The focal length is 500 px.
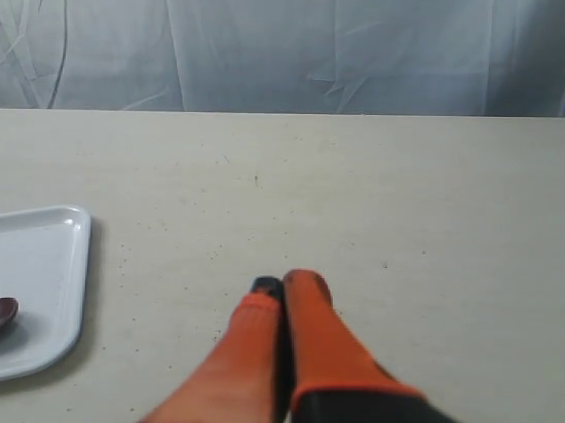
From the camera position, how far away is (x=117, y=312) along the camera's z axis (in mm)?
379

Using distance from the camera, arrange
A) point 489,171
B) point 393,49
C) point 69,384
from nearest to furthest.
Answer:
point 69,384, point 489,171, point 393,49

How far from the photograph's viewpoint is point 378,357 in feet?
1.12

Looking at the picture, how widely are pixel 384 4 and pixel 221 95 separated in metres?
0.28

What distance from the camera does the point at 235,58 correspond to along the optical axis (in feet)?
2.50

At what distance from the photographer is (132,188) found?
1.720 feet

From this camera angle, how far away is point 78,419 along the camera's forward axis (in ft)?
1.01

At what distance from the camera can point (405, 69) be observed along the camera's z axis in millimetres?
739

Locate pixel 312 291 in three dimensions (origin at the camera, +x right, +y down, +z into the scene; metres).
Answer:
(0.006, 0.017, 0.107)

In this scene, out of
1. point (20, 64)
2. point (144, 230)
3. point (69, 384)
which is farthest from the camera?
point (20, 64)

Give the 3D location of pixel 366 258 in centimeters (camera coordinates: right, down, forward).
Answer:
(7.0, 3.9, 42.6)

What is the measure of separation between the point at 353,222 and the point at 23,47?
635 mm

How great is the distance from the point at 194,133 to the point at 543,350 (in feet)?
1.46

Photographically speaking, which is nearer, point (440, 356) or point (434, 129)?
point (440, 356)

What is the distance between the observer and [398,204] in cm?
49.2

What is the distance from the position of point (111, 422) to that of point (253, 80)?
0.58m

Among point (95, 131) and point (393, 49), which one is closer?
point (95, 131)

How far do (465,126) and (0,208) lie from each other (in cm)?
53.6

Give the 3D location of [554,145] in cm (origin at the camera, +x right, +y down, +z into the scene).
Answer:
(31.6, -7.8, 59.3)

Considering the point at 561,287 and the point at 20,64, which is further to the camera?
the point at 20,64

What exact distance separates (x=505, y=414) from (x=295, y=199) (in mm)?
261

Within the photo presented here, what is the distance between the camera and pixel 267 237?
17.79 inches

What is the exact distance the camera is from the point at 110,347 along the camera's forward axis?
353 millimetres
